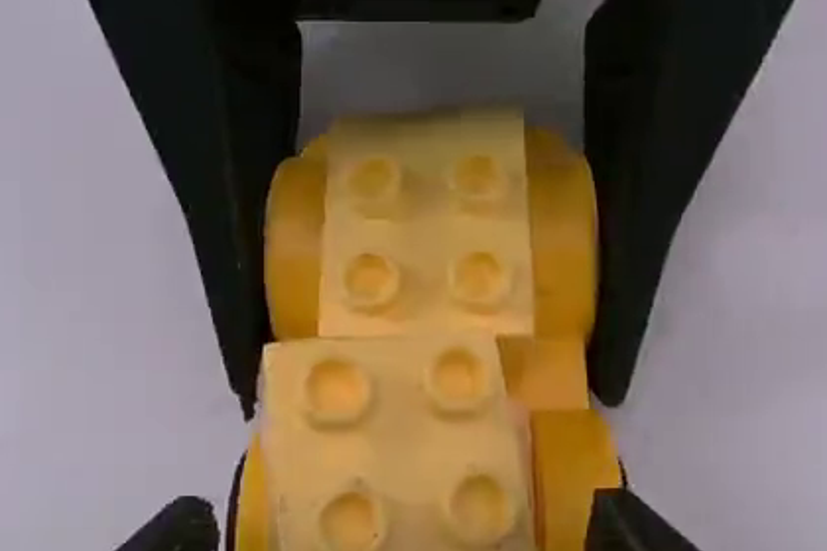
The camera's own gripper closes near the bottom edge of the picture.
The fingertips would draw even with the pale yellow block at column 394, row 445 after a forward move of 0.010 m.
